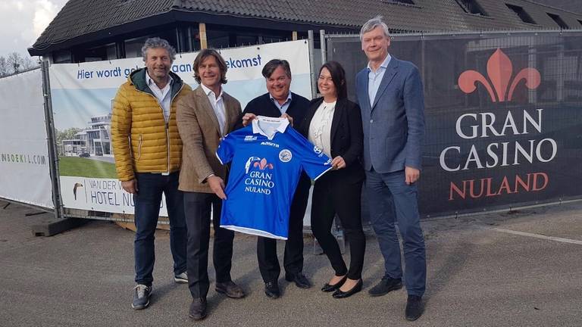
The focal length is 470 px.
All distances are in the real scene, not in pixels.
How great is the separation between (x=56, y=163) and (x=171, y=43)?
5637 mm

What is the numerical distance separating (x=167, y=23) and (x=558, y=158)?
8159 millimetres

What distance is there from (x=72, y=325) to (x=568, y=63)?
18.7 feet

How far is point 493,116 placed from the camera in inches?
208

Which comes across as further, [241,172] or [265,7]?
[265,7]

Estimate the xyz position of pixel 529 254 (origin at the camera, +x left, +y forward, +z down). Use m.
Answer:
(-2.31, 4.55, 0.88)

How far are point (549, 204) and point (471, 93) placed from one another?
1.74 m

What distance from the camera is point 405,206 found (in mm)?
3436

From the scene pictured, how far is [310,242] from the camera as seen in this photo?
17.6ft

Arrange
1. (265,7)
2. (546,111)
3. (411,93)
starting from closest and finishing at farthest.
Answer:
(411,93)
(546,111)
(265,7)

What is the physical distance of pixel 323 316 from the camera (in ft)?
11.4

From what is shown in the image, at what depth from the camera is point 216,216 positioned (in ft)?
12.7

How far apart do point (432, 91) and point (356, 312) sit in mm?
2691

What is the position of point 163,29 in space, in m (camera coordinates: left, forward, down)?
(3.05, 11.22, -3.19)

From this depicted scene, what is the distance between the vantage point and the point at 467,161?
17.4 feet

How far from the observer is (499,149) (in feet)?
17.6

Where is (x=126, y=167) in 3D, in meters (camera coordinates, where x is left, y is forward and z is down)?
(1.30, 3.73, 0.03)

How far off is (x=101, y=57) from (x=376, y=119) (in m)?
12.5

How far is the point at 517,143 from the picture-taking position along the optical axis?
538 centimetres

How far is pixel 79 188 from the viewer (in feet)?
20.7

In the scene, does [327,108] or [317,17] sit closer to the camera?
[327,108]

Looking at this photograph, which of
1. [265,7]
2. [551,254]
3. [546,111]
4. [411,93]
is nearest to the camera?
[411,93]

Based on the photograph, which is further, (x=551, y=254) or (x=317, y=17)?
(x=317, y=17)
